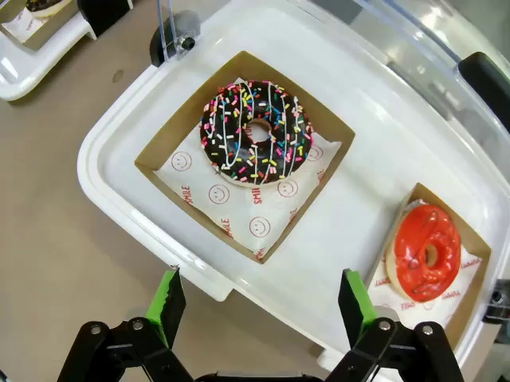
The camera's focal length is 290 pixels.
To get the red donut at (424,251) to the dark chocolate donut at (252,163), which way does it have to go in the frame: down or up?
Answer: up
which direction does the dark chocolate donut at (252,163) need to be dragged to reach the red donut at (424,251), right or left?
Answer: right
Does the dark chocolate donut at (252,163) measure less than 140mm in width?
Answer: Yes.
